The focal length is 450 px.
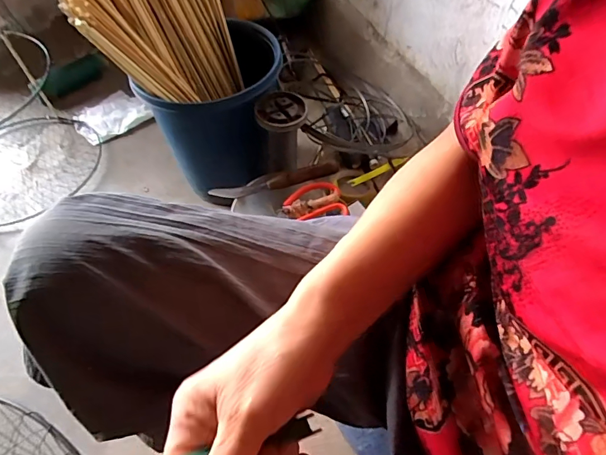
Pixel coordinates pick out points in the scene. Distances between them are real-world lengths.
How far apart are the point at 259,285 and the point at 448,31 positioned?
64.9 centimetres

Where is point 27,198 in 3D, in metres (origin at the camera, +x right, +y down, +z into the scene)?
(-0.563, -0.060, 0.912)

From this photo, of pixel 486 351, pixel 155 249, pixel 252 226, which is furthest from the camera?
pixel 252 226

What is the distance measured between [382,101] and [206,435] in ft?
2.89

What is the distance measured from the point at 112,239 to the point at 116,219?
1.9 centimetres

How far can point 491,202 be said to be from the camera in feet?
0.75

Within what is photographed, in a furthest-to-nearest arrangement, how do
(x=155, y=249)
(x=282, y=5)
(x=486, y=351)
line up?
(x=282, y=5) > (x=155, y=249) > (x=486, y=351)

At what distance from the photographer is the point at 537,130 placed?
20.9cm

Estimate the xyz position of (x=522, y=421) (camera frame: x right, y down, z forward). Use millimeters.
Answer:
(129, 114, 263)

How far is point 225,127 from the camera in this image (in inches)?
29.27

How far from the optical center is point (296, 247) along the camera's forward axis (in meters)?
0.37

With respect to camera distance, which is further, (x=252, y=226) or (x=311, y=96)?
(x=311, y=96)

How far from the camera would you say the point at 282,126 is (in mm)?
699

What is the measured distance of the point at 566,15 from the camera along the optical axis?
202 millimetres

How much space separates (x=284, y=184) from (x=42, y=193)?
0.53 meters

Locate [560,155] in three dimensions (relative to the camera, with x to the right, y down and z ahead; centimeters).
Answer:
(11.8, -3.3, 20.4)

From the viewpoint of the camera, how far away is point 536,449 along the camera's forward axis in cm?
25.3

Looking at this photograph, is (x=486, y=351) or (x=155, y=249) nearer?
(x=486, y=351)

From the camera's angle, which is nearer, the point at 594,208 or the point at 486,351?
the point at 594,208

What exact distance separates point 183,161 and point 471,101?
1.883 feet

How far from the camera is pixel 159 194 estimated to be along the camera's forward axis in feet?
3.05

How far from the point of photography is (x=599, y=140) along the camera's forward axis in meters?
0.19

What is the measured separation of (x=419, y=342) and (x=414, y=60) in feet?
2.31
